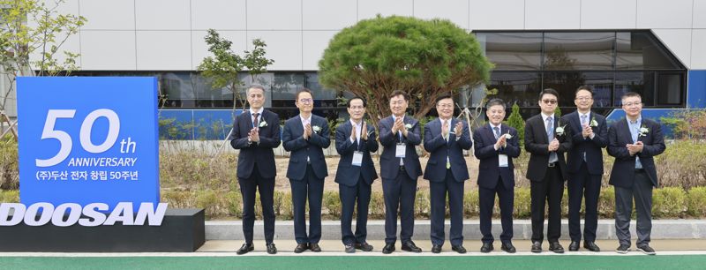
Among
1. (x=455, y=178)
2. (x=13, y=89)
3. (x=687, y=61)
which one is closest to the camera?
(x=455, y=178)

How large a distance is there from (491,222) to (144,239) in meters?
3.87

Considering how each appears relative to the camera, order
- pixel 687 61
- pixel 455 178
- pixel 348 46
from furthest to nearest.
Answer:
pixel 687 61
pixel 348 46
pixel 455 178

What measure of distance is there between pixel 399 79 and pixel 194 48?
33.9 feet

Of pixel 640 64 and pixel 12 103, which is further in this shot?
pixel 12 103

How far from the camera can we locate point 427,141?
4887mm

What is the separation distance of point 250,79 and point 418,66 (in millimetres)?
9482

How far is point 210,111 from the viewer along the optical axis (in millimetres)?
15672

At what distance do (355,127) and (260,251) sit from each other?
1.70m

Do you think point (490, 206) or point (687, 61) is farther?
point (687, 61)

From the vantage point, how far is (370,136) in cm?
499

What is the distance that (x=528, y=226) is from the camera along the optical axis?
5582 millimetres

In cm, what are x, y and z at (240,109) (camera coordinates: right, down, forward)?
(-366, -82, 1542)

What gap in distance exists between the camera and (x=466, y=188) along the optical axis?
7.65 meters

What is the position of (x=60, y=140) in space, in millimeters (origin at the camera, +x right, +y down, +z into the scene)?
(-3123, 61, 5062)

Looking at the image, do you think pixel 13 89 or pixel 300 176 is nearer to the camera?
pixel 300 176

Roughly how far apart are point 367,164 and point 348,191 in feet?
1.13

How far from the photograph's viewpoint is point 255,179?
198 inches

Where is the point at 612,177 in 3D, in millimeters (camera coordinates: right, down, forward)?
(2744, 453, 5023)

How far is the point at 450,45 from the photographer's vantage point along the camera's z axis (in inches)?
282

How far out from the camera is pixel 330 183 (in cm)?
836

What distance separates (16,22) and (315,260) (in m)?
8.88

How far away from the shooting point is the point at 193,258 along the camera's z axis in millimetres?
4867
